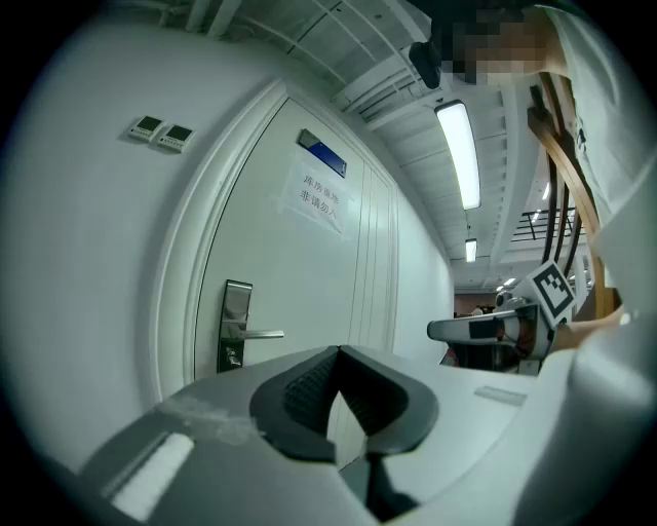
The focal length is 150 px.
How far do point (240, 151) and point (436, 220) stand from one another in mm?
2381

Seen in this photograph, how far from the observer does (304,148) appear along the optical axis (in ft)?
1.86

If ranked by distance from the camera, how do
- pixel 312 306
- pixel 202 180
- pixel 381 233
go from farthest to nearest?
pixel 381 233 > pixel 312 306 > pixel 202 180

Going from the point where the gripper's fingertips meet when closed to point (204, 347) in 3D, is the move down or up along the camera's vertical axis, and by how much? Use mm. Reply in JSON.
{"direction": "down", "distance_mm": 159}

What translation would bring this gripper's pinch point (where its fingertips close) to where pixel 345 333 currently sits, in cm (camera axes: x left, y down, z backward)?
(-5.8, 25.2, -54.1)

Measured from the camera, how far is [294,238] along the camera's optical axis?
0.52 m

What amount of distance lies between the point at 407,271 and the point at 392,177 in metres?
0.80

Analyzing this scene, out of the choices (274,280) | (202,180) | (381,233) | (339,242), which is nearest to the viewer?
(202,180)

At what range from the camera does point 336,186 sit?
2.250 ft

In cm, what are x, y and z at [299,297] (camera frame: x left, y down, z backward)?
(10.8, 11.4, -52.2)

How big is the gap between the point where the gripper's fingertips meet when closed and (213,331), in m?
0.39

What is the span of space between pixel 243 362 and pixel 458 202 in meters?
2.36

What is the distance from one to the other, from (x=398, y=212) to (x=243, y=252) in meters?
1.13

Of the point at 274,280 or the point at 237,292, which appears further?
the point at 274,280

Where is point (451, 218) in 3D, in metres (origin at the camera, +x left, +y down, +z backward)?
(-1.669, -0.640, -1.780)

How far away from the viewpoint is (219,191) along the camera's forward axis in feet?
1.13

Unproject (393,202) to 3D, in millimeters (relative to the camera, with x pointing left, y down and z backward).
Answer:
(-477, -466, -1077)

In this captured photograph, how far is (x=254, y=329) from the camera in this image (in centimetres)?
40.7

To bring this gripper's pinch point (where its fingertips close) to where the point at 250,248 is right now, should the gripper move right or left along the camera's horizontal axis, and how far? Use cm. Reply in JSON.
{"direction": "left", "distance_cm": 23.8}

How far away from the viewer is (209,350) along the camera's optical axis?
0.31 metres

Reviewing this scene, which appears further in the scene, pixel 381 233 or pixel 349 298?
pixel 381 233

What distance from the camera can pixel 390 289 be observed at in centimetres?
92.5

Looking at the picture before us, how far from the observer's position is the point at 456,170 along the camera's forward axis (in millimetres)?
987

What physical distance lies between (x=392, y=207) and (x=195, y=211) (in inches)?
44.76

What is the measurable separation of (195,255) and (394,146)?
160.3 centimetres

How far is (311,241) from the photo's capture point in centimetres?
57.1

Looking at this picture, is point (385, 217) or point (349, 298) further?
point (385, 217)
